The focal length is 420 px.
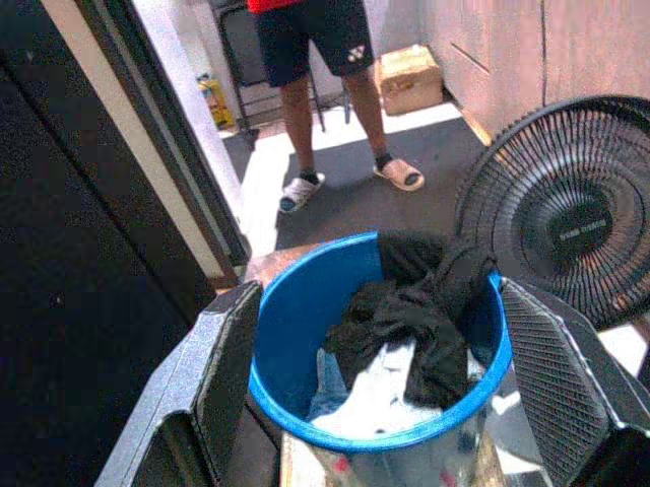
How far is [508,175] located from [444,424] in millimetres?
336

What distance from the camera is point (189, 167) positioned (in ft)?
3.880

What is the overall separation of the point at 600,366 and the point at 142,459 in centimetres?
7.9

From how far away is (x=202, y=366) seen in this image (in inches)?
3.01

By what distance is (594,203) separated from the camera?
1.727ft

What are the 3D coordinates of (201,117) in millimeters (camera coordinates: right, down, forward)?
(-380, -380, 1254)

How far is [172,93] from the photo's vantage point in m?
1.092

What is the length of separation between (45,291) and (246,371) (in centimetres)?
30.1

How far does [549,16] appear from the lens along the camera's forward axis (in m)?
0.957

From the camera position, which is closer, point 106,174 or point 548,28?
point 106,174

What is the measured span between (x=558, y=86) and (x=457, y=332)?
2.676 ft

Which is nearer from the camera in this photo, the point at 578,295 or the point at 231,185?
the point at 578,295

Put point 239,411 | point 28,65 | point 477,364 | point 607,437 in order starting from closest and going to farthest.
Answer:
point 607,437
point 239,411
point 28,65
point 477,364

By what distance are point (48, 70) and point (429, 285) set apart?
0.445 m

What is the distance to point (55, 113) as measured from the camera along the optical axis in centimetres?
36.0

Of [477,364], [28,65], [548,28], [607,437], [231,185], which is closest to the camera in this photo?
[607,437]

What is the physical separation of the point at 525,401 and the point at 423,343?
393 mm

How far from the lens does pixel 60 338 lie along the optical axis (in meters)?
0.328

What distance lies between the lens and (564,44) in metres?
0.923

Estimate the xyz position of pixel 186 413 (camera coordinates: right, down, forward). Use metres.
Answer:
(-0.023, 0.028, 0.069)

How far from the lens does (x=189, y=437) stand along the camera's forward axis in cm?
7.0

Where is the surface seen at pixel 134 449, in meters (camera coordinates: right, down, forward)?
(-0.030, 0.032, 0.065)
